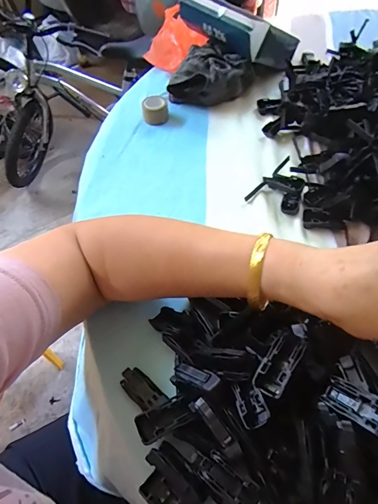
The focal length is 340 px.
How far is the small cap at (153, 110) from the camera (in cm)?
50.4
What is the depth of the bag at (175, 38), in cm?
61.8
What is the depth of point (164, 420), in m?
0.247
